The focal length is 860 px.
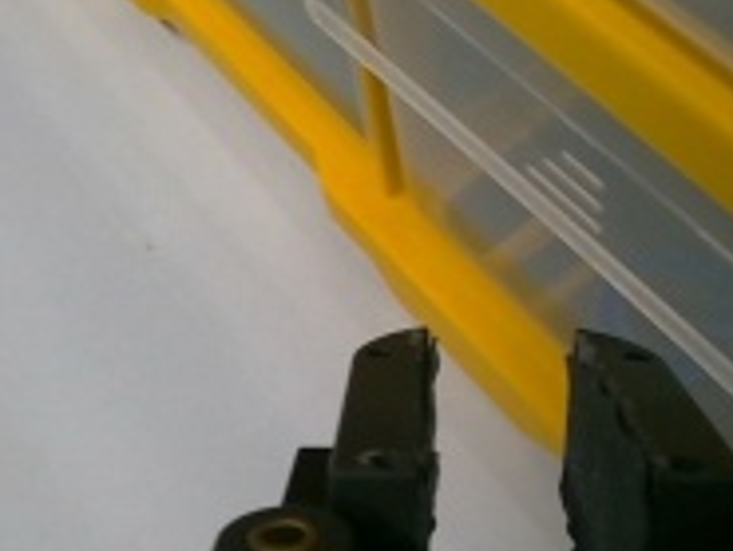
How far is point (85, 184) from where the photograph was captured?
0.244 metres

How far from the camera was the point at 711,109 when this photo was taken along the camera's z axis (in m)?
0.085

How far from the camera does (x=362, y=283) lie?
216 mm

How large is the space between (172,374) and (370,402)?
0.430 ft

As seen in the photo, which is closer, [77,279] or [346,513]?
[346,513]

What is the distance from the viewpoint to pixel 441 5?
107mm

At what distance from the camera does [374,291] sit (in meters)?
0.215

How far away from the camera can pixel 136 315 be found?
0.221 metres

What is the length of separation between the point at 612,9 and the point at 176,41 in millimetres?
194

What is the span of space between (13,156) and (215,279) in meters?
0.077

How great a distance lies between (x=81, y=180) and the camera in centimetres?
24.4

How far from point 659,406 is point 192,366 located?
0.486 ft

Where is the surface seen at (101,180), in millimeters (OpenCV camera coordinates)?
(-73, -26, 243)

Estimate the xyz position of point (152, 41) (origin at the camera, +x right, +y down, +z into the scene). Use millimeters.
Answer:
(-63, -69, 266)

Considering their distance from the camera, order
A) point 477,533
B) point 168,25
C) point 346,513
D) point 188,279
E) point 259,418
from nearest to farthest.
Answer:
point 346,513 < point 477,533 < point 259,418 < point 188,279 < point 168,25

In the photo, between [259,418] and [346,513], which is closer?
[346,513]

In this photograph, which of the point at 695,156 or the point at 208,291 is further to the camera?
the point at 208,291

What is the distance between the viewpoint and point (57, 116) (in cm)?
25.7

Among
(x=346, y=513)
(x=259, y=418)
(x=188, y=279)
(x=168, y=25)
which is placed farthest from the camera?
(x=168, y=25)

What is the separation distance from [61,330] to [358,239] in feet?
0.262

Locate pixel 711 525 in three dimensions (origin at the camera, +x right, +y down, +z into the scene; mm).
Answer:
(29, 21, 69)

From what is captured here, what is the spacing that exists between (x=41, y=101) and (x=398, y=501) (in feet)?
0.727

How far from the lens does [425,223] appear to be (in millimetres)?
196
